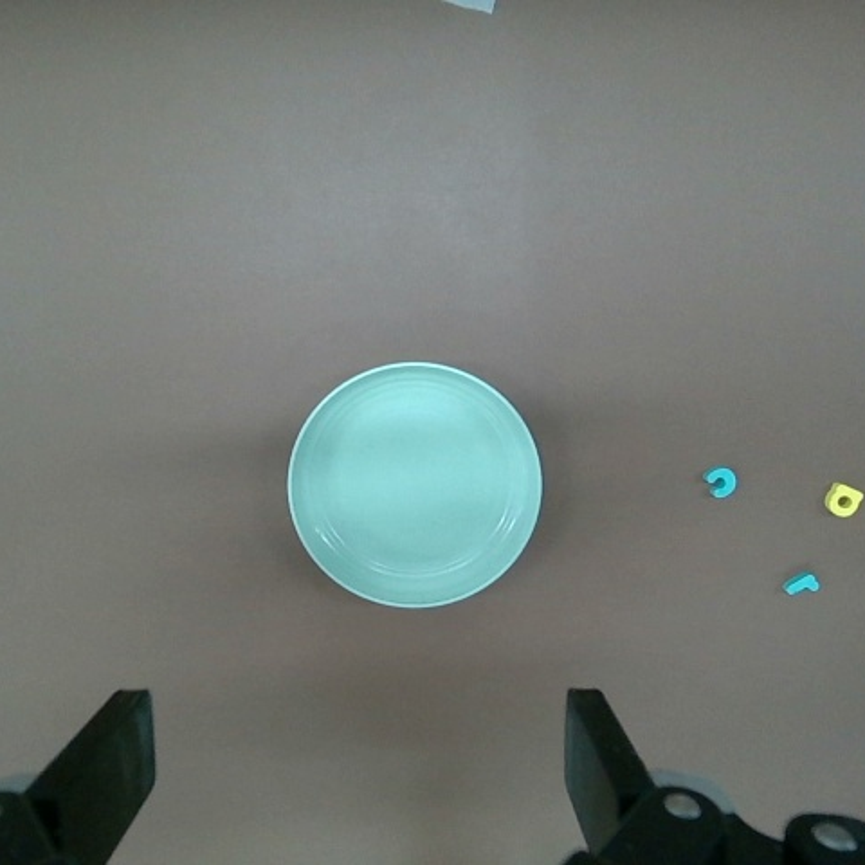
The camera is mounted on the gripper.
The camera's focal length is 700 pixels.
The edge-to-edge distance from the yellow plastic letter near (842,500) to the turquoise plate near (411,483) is 23.8 centimeters.
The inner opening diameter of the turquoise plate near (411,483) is 18.5 centimeters.
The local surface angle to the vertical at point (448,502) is 88°.
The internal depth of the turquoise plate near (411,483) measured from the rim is 1.7 centimeters.
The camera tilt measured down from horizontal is 79°.
